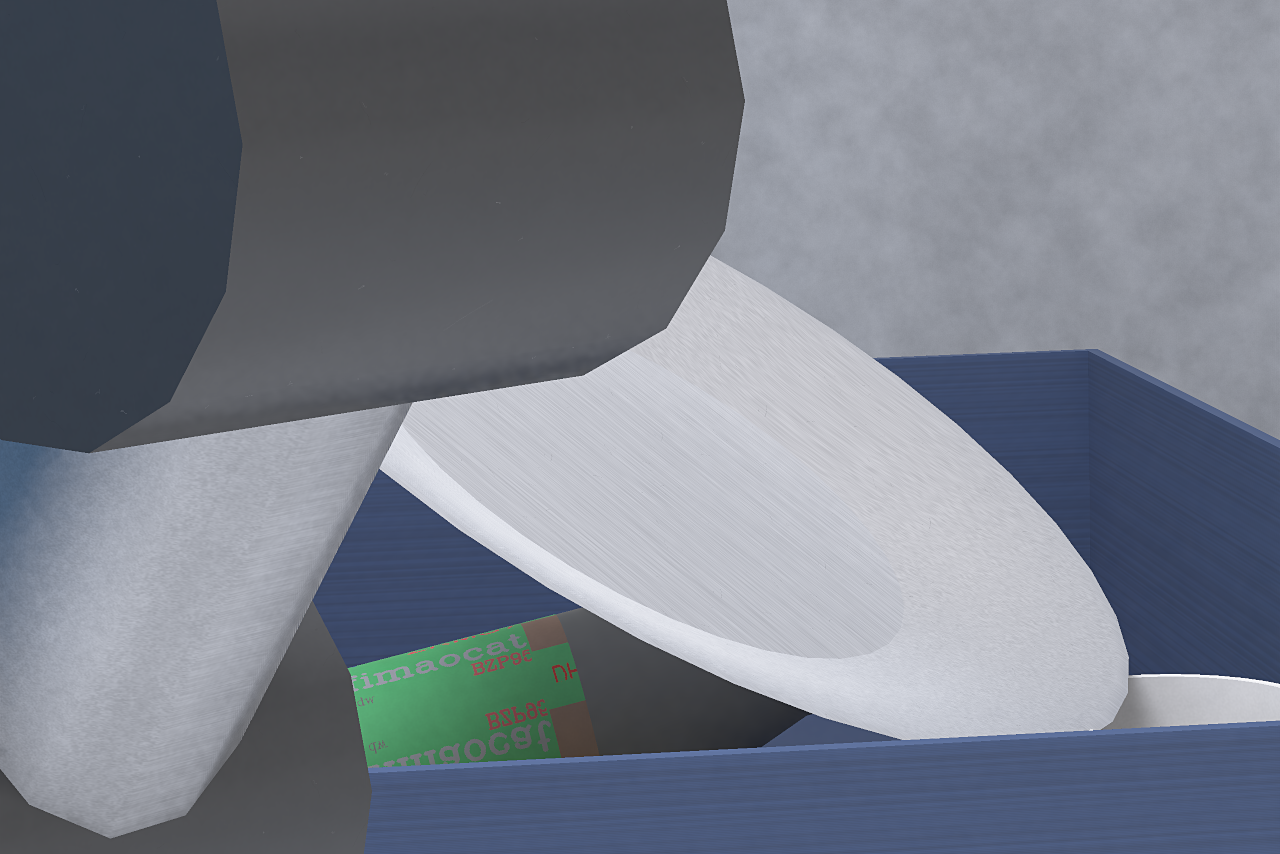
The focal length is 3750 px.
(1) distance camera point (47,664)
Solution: 46.3 cm
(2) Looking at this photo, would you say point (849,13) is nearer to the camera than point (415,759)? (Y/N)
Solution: N
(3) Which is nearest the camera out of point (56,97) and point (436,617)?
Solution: point (56,97)
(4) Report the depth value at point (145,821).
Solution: 48.7 cm
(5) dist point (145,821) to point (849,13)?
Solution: 368.9 cm
